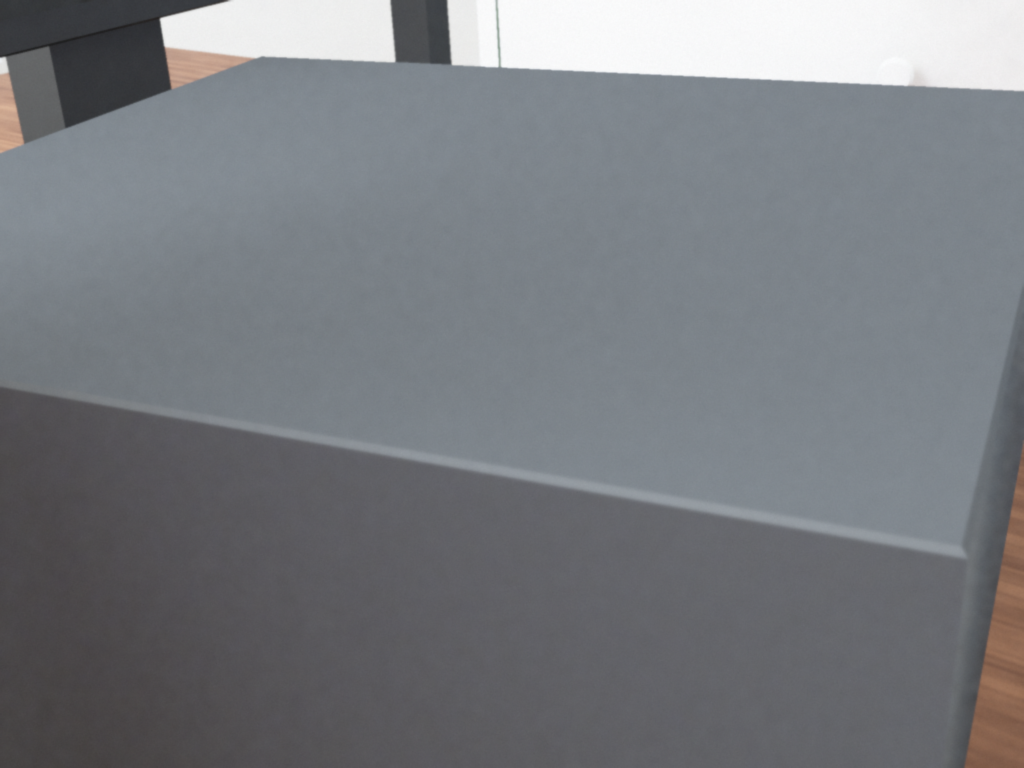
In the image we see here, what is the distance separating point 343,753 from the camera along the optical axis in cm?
18.4

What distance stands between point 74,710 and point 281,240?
8.5 cm

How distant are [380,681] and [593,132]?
14.9 centimetres

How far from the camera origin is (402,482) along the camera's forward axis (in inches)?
6.22

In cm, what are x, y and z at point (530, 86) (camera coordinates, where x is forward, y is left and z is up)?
(32.7, -0.5, 7.5)

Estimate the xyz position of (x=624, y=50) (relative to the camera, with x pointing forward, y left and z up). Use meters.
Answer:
(1.112, -0.096, 0.285)

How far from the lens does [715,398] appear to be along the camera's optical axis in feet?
0.541

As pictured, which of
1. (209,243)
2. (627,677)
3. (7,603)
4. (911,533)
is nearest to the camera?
(911,533)

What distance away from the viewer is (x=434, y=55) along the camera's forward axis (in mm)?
1537

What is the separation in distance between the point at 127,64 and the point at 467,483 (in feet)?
1.287

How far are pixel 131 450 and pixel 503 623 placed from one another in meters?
0.056

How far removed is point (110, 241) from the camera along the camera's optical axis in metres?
0.233

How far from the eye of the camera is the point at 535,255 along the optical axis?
0.216 meters

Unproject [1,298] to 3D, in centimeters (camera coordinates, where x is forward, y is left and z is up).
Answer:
(21.0, 8.2, 1.4)

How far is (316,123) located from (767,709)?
197mm

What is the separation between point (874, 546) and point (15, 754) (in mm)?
153

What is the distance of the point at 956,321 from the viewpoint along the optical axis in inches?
7.20

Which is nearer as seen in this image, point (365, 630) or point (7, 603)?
point (365, 630)

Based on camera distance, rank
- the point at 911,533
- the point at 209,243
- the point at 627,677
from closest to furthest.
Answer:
1. the point at 911,533
2. the point at 627,677
3. the point at 209,243

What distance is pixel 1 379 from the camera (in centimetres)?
18.1

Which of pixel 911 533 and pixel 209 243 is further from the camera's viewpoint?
pixel 209 243

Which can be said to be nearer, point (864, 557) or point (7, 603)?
point (864, 557)

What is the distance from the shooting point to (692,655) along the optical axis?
15.1cm
